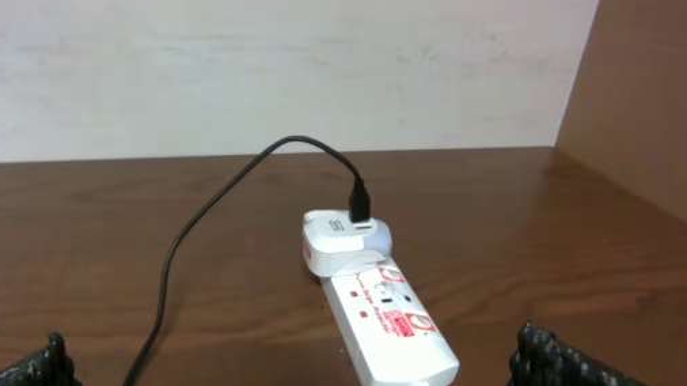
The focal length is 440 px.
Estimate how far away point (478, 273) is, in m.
0.403
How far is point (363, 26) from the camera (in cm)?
55.7
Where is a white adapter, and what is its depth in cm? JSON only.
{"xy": [346, 248], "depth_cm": 34.1}
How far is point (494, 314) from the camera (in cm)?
35.7
